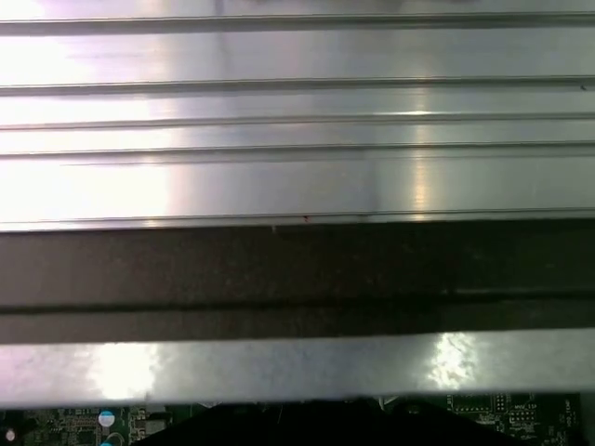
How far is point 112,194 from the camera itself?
178 millimetres

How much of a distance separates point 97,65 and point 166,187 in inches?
2.64

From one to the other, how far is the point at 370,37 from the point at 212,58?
7.7cm

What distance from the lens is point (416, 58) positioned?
176mm

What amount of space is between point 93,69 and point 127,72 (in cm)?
1.7

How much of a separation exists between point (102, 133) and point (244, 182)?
0.237 ft

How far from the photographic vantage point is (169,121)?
0.177 m

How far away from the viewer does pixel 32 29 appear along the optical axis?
17.7 centimetres

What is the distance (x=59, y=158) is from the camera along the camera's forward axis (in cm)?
17.7

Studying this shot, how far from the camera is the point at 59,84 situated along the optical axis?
0.572 feet

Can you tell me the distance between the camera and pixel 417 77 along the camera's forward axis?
17.5cm

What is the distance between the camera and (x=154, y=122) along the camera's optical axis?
0.578 ft

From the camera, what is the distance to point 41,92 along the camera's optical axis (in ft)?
0.576

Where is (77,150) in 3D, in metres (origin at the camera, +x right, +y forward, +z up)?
(-0.106, 0.175, 0.037)

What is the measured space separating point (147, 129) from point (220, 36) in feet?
0.188

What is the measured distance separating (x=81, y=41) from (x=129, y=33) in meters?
0.024

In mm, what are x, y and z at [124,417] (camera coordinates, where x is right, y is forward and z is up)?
(-86, 181, -95)

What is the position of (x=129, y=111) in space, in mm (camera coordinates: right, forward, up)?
(-81, 176, 56)
